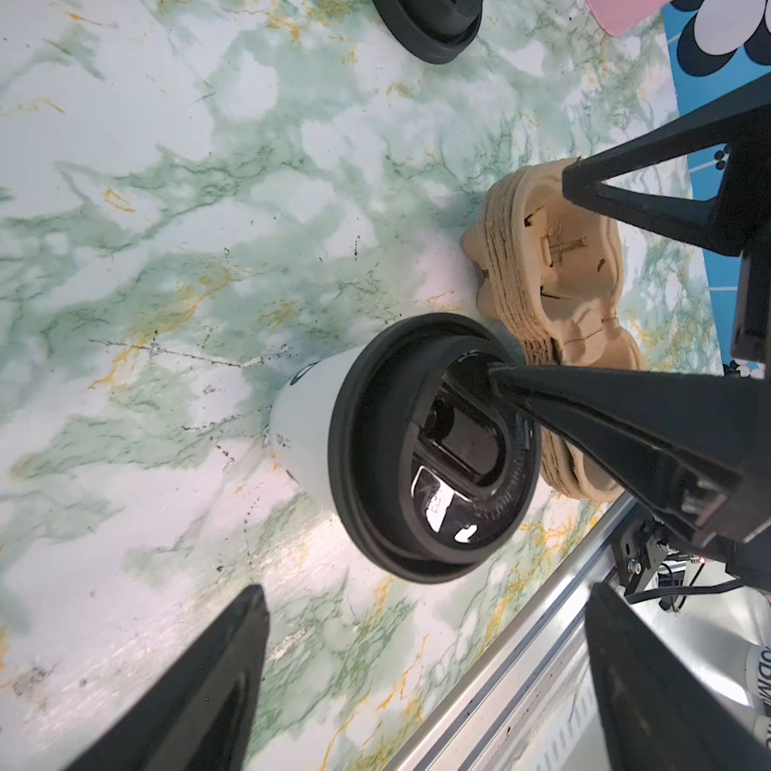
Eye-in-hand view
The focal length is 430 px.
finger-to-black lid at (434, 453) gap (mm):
52
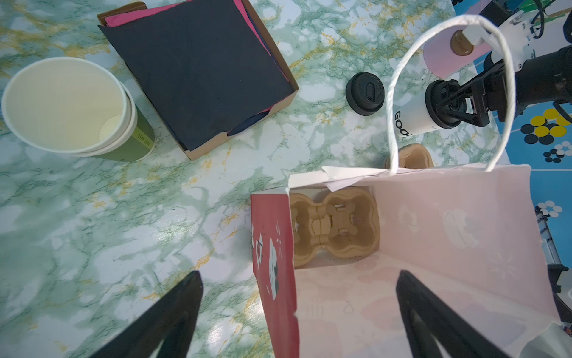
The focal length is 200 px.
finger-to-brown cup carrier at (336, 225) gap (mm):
295
